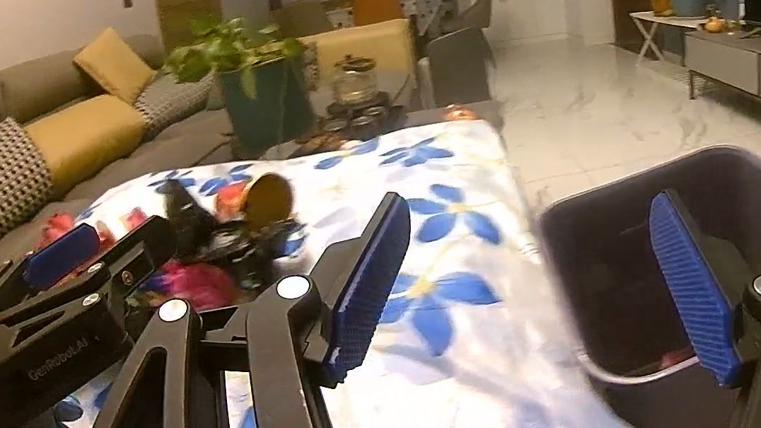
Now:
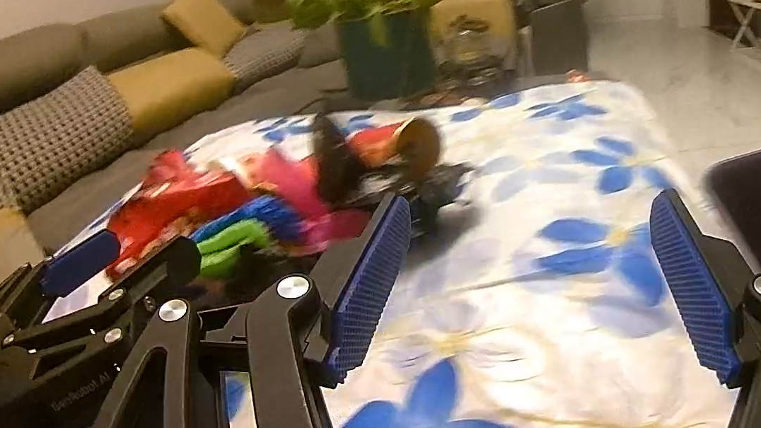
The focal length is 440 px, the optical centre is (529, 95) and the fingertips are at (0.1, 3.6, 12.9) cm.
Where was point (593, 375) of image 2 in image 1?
[378, 417]
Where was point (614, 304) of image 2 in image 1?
[403, 353]
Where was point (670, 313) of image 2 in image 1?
[453, 363]
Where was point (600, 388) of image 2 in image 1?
out of view
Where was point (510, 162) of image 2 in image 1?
[346, 213]
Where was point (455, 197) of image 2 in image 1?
[286, 250]
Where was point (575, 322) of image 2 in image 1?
[369, 368]
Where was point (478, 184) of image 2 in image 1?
[314, 236]
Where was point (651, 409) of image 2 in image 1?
out of view
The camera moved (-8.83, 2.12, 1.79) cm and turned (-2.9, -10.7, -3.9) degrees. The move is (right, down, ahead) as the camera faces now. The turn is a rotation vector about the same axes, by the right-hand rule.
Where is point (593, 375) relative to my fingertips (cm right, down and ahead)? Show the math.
Match in image 1: (378, 417)
Lens distortion: too large to triangulate
Estimated depth ≈ 18.2 cm
Right of the camera ≈ 3.1 cm
Down from the camera ≈ 13.7 cm
Offset = (right, down, depth) - fingertips = (3.1, 13.7, 18.2) - (0.1, 3.6, 12.9) = (3.0, 10.1, 5.3) cm
If I closed now, would that point be between the fingertips? no
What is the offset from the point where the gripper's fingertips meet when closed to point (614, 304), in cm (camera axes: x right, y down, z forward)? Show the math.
Match in image 1: (403, 353)
Lens distortion: too large to triangulate
Estimated depth ≈ 22.0 cm
Right of the camera ≈ 4.7 cm
Down from the camera ≈ 11.5 cm
Offset = (right, down, depth) - fingertips = (4.7, 11.5, 22.0) - (0.1, 3.6, 12.9) = (4.6, 7.9, 9.1) cm
If I closed now, would that point be between the fingertips? no
